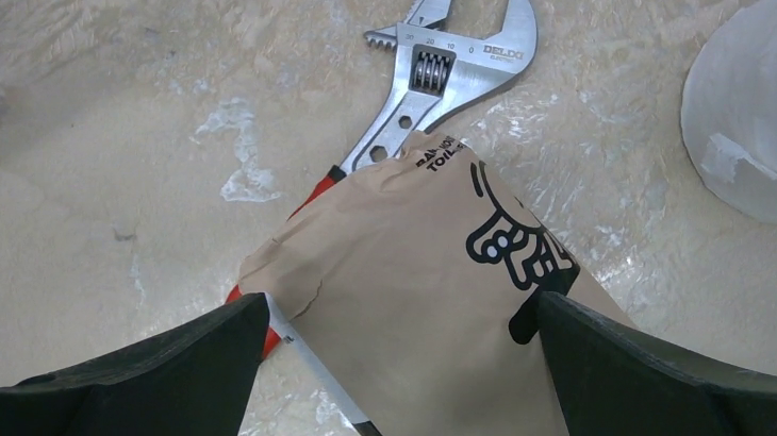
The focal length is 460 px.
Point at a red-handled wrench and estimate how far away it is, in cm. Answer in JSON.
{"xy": [449, 64], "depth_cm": 22.4}
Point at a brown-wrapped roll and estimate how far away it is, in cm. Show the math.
Location: (417, 245)
Opposite edges: (351, 398), (540, 223)
Apparent size = √((540 - 351)² + (398 - 223)²) = 258 px
Actual size ≈ 9.2 cm
Depth = focal length × actual size / apparent size = 460 × 9.2 / 258 = 16.4 cm
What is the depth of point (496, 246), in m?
0.164
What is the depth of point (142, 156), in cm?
25.1
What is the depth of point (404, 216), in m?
0.166
